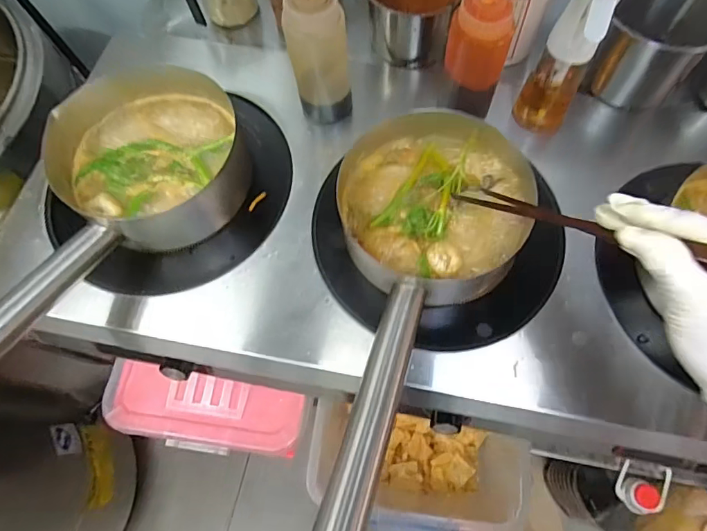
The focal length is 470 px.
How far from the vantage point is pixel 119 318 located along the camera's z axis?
595 mm

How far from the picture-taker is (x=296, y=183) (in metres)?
0.711

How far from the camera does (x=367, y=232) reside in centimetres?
51.1

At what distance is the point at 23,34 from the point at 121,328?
43.5 cm

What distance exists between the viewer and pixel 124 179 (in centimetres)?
54.6

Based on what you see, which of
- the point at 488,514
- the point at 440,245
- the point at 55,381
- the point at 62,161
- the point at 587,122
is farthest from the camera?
the point at 55,381

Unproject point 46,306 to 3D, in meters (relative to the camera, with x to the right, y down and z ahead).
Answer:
(-0.283, 0.036, 0.456)

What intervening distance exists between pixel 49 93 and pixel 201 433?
52.7 centimetres

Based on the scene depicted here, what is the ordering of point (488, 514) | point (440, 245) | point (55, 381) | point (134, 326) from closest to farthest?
point (440, 245) < point (134, 326) < point (488, 514) < point (55, 381)

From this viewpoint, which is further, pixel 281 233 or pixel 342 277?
pixel 281 233

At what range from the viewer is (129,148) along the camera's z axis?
0.562 meters

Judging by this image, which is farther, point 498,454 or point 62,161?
point 498,454

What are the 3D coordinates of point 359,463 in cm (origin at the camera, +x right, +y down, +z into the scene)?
(0.5, 14.4, 35.4)

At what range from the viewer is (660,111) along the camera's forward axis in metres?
0.609

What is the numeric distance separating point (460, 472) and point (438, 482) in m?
0.042

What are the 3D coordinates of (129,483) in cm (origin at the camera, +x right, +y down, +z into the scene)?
(-48.6, 47.4, 109.3)

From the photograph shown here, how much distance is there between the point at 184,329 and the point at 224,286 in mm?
79

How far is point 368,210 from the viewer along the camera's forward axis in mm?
521

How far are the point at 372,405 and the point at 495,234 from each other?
0.756 ft

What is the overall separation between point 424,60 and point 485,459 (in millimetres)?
693

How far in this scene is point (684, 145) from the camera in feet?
2.130

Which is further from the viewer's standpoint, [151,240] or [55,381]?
[55,381]

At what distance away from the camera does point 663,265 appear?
0.252 meters
